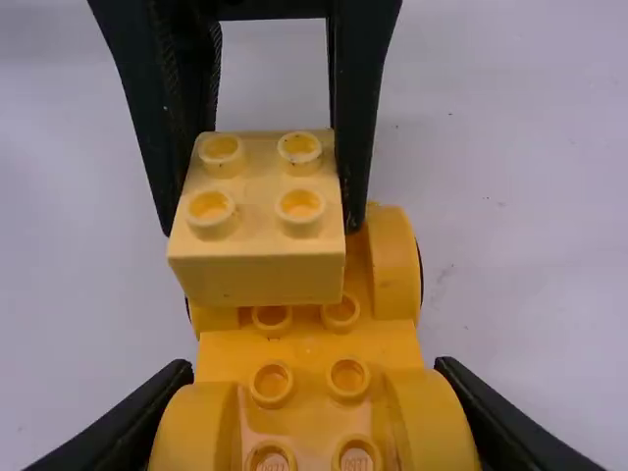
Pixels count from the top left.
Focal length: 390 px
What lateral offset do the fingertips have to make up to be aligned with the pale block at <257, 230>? 1.2 cm to the left, roughly.
